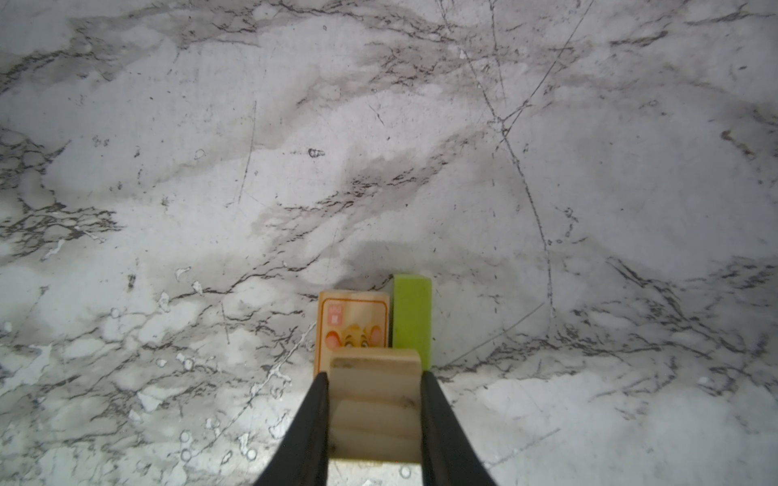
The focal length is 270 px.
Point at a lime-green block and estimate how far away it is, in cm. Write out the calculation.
Pixel: (412, 315)
Edges: (392, 322), (432, 322)
Apparent size = 432 − 392 = 40 px
Real size ≈ 1.6 cm
Distance = focal length × real size ÷ apparent size = 270 × 1.6 ÷ 40 = 10.8 cm
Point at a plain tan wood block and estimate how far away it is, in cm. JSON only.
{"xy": [375, 404], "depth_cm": 8.6}
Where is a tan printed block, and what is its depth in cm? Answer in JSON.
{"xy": [351, 324], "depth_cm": 10.8}
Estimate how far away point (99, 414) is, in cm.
13.8
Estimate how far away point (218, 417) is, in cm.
13.5
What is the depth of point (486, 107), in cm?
14.4
